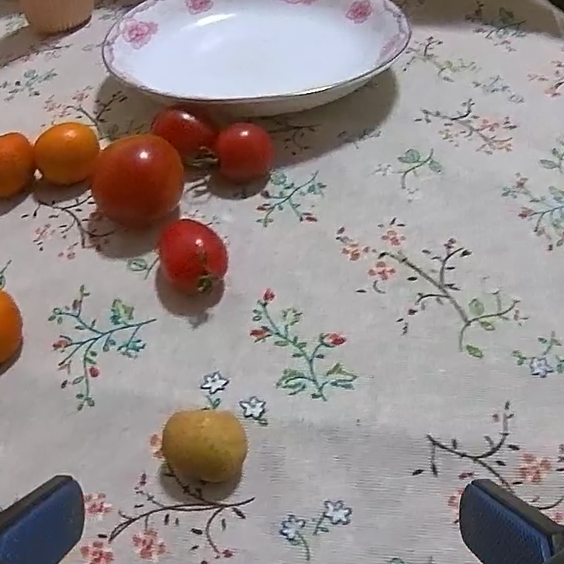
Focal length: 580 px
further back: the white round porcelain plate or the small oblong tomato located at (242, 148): the white round porcelain plate
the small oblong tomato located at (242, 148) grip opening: 0.026 m
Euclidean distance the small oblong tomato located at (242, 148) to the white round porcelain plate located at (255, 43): 0.134 m
